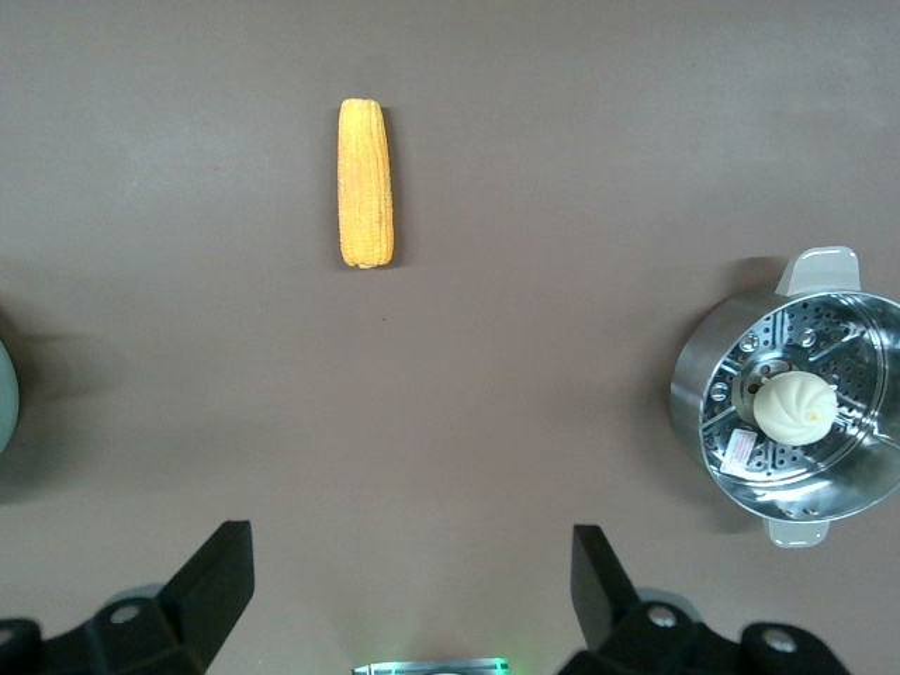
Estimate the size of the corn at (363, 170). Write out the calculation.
Real size ≈ 15.2 cm
Endpoints: (361, 100), (367, 267)
Size in pixels = sqrt((367 - 361)^2 + (267 - 100)^2) = 167 px
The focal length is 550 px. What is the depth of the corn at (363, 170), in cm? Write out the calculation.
Distance from the camera = focal length * real size / size in pixels = 550 * 15.2 / 167 = 50.1 cm
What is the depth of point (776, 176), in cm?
54.4
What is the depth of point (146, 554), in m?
0.646
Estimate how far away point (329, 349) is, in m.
0.584
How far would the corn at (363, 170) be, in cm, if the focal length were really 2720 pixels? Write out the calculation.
Distance from the camera = focal length * real size / size in pixels = 2720 * 15.2 / 167 = 247.6 cm
